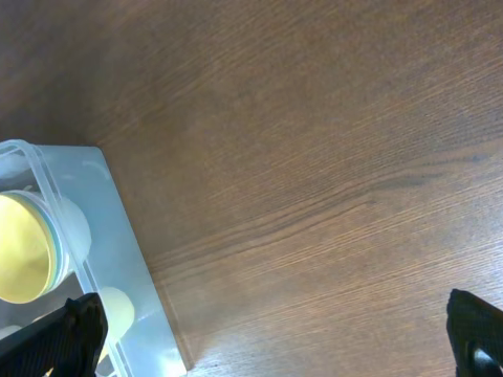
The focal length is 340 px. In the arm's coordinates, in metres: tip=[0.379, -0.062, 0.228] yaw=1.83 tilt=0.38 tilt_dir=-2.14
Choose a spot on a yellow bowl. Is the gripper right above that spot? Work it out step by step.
Yellow bowl: pixel (6, 239)
Going straight down, the gripper lands at: (336, 188)
Offset right in the picture ≈ -0.336 m
Offset up in the picture ≈ -0.060 m
Picture right, in the arm's axes = (cos(yaw), sin(yaw)) = (cos(1.83), sin(1.83)) = (-0.256, 0.967)
Picture up, in the arm's axes = (-sin(yaw), cos(yaw)) = (-0.967, -0.256)
Move = offset right × picture right + offset up × picture up = -0.336 × (-0.256, 0.967) + (-0.060) × (-0.967, -0.256) = (0.144, -0.310) m
New position = tip + move = (0.379, -0.062) + (0.144, -0.310) = (0.523, -0.372) m
Distance to move = √(0.144² + (-0.310)²) = 0.342 m
Lined up (within 0.02 m)? 0.342 ≥ 0.02, so no
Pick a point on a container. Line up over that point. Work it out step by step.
Container: pixel (58, 176)
Going straight down, the gripper lands at: (336, 188)
Offset right in the picture ≈ -0.244 m
Offset up in the picture ≈ 0.012 m
Picture right, in the arm's axes = (cos(yaw), sin(yaw)) = (cos(1.83), sin(1.83)) = (-0.256, 0.967)
Picture up, in the arm's axes = (-sin(yaw), cos(yaw)) = (-0.967, -0.256)
Move = offset right × picture right + offset up × picture up = -0.244 × (-0.256, 0.967) + 0.012 × (-0.967, -0.256) = (0.051, -0.239) m
New position = tip + move = (0.379, -0.062) + (0.051, -0.239) = (0.430, -0.301) m
Distance to move = √(0.051² + (-0.239)²) = 0.244 m
Lined up before moving (within 0.02 m)? 0.244 ≥ 0.02, so no
